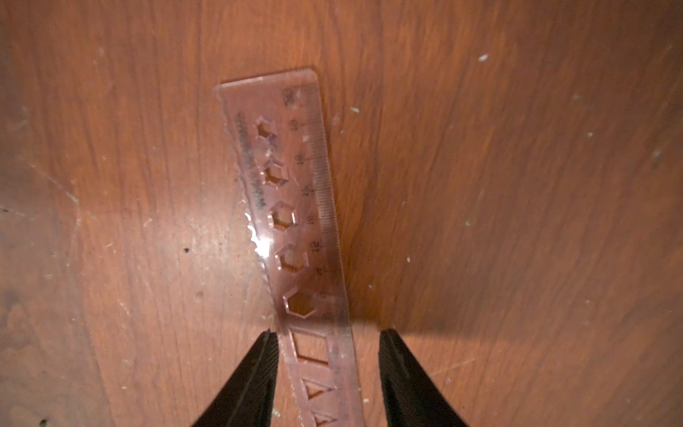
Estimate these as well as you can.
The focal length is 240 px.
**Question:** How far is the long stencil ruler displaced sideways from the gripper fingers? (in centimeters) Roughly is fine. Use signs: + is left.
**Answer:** 2

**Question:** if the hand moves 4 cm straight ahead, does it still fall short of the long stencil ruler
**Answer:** no

